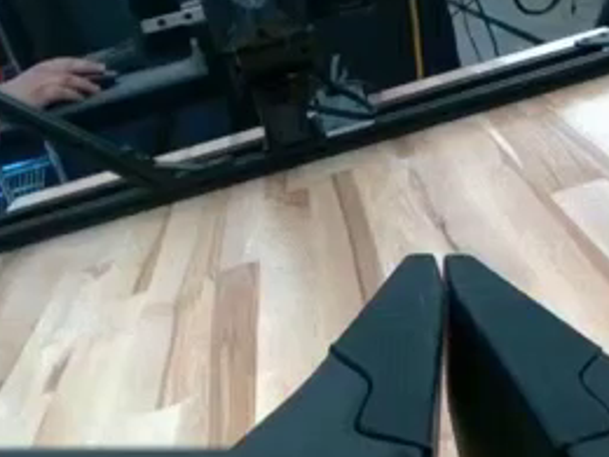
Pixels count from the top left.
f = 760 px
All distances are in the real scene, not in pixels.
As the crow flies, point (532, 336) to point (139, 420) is 0.406 m.
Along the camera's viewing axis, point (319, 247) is 0.590 m out.
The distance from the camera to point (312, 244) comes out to 0.597 m.
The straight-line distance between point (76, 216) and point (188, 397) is 0.387 m.
